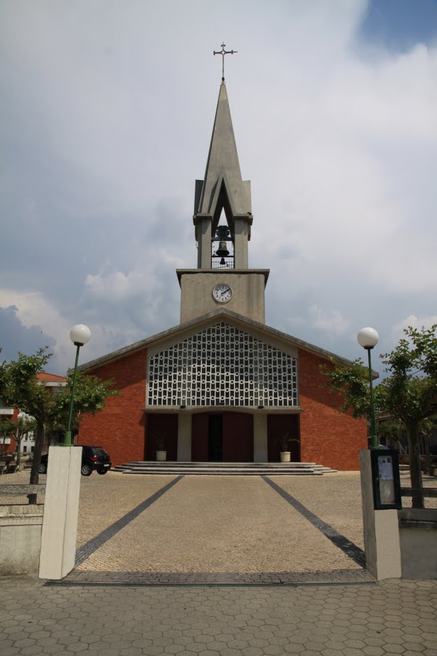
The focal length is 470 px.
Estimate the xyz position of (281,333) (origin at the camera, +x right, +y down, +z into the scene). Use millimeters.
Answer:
(3084, 268, 22906)

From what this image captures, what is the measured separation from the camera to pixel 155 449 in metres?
24.2

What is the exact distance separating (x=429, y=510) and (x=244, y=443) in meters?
18.6

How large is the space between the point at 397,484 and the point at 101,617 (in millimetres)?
3722

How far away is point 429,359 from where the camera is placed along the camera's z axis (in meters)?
8.83

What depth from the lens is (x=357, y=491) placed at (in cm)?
1409

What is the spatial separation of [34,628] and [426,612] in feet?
12.2

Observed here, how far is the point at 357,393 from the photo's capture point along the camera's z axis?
1053 centimetres

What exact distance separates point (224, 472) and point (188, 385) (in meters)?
4.60

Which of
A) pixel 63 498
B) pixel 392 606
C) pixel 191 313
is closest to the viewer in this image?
pixel 392 606

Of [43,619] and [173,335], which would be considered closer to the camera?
[43,619]

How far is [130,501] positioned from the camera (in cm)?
1186

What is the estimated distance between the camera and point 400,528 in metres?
5.71

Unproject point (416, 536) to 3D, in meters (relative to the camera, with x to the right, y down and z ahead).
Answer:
(2.42, 2.54, 5.68)

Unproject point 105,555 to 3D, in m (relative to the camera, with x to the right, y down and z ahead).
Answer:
(-1.60, 3.21, 6.60)

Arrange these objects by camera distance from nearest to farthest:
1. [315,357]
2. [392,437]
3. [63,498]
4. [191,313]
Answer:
[63,498]
[315,357]
[191,313]
[392,437]

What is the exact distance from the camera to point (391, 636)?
13.3 feet

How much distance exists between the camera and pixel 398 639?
4000mm

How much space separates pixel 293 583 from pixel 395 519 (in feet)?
4.79

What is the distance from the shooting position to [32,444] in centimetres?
6319

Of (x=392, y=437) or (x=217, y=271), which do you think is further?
(x=392, y=437)

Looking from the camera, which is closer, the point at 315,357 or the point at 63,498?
the point at 63,498

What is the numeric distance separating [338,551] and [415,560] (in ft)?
4.73
